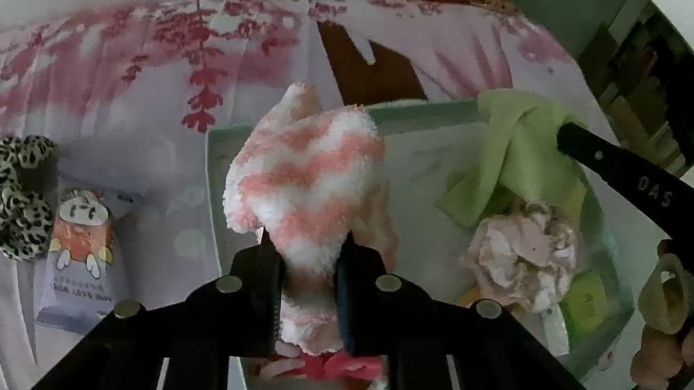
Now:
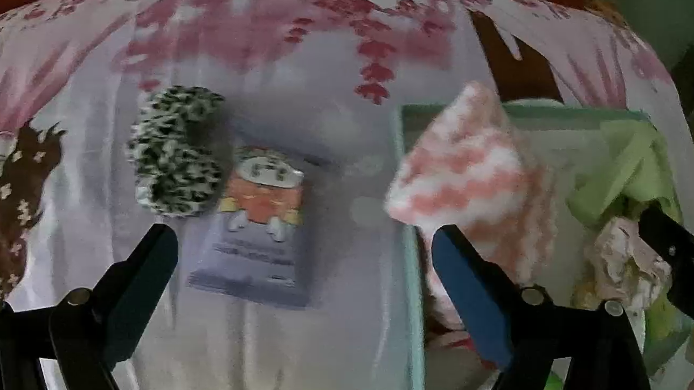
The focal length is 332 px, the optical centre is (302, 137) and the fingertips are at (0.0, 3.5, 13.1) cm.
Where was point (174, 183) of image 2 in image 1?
[17, 227]
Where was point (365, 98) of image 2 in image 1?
[189, 128]
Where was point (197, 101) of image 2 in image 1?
[29, 149]
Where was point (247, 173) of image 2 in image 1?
[65, 214]
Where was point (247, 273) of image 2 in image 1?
[81, 309]
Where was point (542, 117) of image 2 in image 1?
[399, 118]
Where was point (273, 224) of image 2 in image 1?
[90, 261]
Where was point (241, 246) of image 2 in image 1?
[69, 284]
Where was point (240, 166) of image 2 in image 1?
[60, 208]
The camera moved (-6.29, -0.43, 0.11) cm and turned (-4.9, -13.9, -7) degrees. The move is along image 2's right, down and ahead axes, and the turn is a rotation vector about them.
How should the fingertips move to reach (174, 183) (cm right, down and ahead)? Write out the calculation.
Same point in image 1: (17, 227)
Lens distortion: too large to triangulate
Estimated depth: about 17.3 cm
Right of the camera: about -7.1 cm
Down from the camera: about 2.5 cm
From the fingertips = (right, down, depth) - fingertips = (-7.1, 2.5, 17.3) - (0.0, 3.5, 13.1) = (-7.1, -1.0, 4.2) cm
Between the fingers? no
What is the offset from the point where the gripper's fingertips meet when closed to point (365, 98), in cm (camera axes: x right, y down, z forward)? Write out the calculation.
Same point in image 1: (189, 128)
Lens distortion: small
Corrected for the turn = (189, 128) rotated by (4.9, 13.9, 7) degrees = (276, 92)
Parallax in x = 276 - 365 = -89 px
Pixels from centre = 276 - 302 = -26 px
Depth = (focal length * move right - pixels from centre * move ahead) / parallax = (332 * (-6.29) - (-26) * 0.11) / (-89) = (-2088.28 - (-2.86)) / (-89) = -2085.42 / (-89) = 23.4 cm
Right of the camera = (x - centre x) * depth / focal length = (365 - 302) * 23.4 / 332 = 4.4 cm
Down from the camera = (y - centre y) * depth / focal length = (98 - 137) * 23.4 / 332 = -2.7 cm
From the fingertips = (right, down, depth) - fingertips = (4.4, -2.7, 23.4) - (0.0, 3.5, 13.1) = (4.4, -6.2, 10.3) cm
Between the fingers? no
